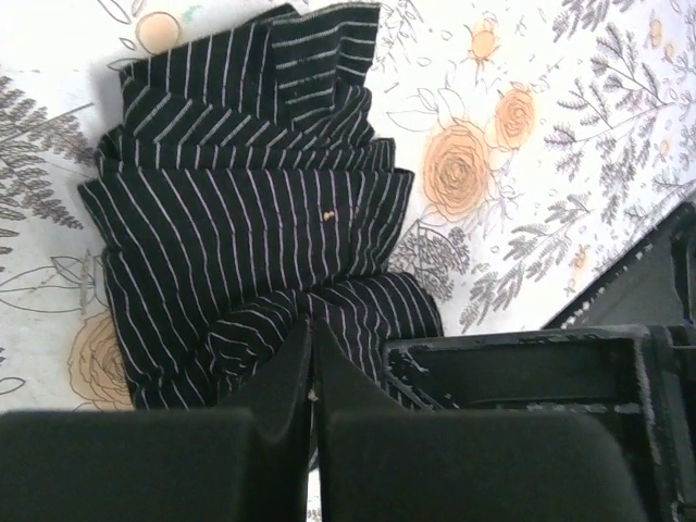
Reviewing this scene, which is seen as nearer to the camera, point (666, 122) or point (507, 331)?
point (507, 331)

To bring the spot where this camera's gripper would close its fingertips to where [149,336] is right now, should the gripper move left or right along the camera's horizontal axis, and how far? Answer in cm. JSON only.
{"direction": "left", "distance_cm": 5.1}

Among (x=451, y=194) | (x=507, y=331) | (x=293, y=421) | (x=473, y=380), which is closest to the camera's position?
(x=293, y=421)

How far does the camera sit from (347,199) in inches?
6.71

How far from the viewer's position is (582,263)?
0.892ft

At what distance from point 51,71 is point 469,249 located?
6.81 inches

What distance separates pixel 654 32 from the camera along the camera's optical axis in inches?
10.52

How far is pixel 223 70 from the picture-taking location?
0.141 m

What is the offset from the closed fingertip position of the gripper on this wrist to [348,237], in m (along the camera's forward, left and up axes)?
(0.024, -0.011, 0.029)

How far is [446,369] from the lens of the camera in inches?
6.31

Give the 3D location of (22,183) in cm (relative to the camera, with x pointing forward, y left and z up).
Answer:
(12.0, 8.7, 2.1)

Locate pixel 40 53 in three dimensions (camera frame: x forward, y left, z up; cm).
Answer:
(11.7, 8.0, 5.4)

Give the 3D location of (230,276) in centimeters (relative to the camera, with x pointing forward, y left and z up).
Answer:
(15.0, 3.9, -0.5)

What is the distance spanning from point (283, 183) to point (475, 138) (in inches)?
3.83

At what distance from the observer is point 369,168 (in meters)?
0.177

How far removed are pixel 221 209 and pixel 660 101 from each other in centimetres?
27.3

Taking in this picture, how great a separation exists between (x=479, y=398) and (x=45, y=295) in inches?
5.42

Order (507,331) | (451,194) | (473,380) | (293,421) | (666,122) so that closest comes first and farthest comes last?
(293,421), (473,380), (451,194), (507,331), (666,122)

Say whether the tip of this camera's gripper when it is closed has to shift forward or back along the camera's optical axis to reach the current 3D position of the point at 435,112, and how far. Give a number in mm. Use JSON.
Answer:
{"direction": "forward", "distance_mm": 44}

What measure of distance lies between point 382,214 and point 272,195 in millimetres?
47

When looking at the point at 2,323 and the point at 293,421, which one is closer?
the point at 293,421

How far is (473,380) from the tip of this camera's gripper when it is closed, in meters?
0.057

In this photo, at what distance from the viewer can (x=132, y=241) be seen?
135mm

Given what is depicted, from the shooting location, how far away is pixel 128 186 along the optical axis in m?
0.131

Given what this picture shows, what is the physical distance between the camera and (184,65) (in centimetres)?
13.5

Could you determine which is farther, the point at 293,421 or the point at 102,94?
the point at 102,94

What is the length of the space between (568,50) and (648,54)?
0.072 meters
